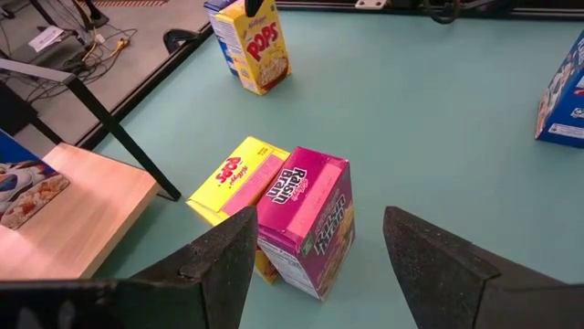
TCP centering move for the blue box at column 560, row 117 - 253 millimeters right; 3 millimeters up
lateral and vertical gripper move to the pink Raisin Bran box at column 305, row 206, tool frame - 4 millimeters left; 30 millimeters down
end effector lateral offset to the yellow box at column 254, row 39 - 66 millimeters left
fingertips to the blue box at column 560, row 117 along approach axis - 194 millimeters
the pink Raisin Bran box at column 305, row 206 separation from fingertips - 75 millimeters
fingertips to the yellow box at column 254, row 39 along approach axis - 335 millimeters
